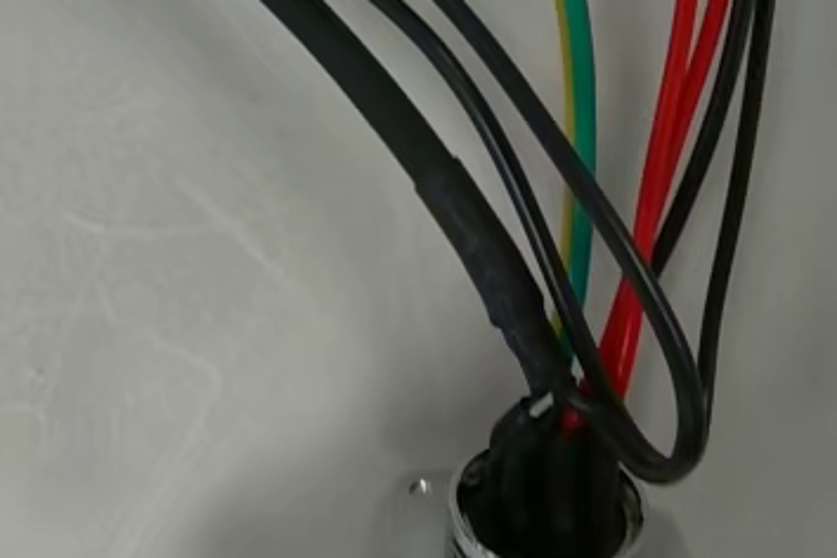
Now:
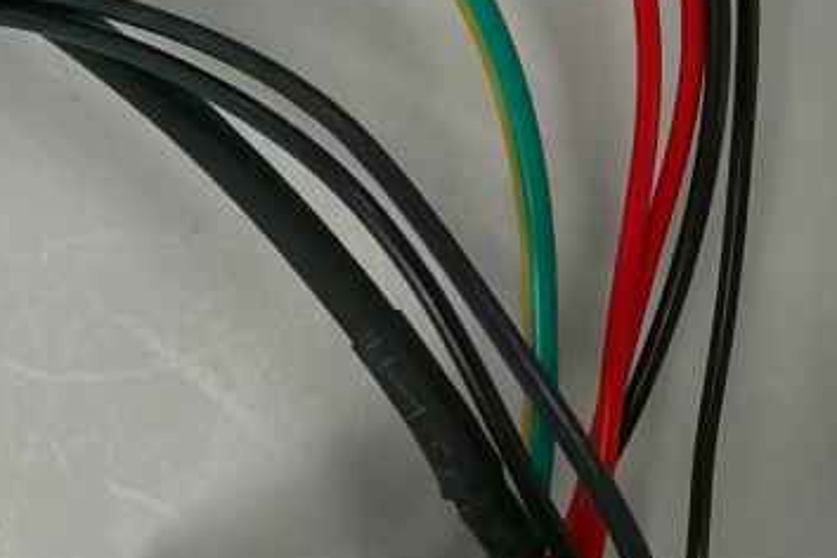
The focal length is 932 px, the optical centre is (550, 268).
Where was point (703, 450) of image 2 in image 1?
[705, 335]
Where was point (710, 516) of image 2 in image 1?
[708, 397]
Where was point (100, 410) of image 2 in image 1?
[150, 266]
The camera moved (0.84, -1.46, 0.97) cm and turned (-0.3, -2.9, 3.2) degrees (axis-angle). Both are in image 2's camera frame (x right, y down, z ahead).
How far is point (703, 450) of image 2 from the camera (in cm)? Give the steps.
In image 1: (705, 335)
Lens distortion: small
Corrected for the turn = (705, 335) rotated by (0.3, 2.9, -3.2) degrees = (757, 321)
Parallax in y = 321 - 450 = -129 px
Pixels from centre = 321 - 268 = 53 px
Depth = (focal length * move down - pixels from centre * move ahead) / parallax = (932 * (-1.46) - 53 * 0.97) / (-129) = (-1360.72 - 51.41) / (-129) = -1412.13 / (-129) = 10.9 cm
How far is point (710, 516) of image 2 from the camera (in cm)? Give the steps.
In image 1: (708, 397)
Lens distortion: small
Corrected for the turn = (708, 397) rotated by (0.3, 2.9, -3.2) degrees = (764, 383)
Parallax in y = 383 - 516 = -133 px
Pixels from centre = 383 - 268 = 115 px
Depth = (focal length * move down - pixels from centre * move ahead) / parallax = (932 * (-1.46) - 115 * 0.97) / (-133) = (-1360.72 - 111.55) / (-133) = -1472.27 / (-133) = 11.1 cm
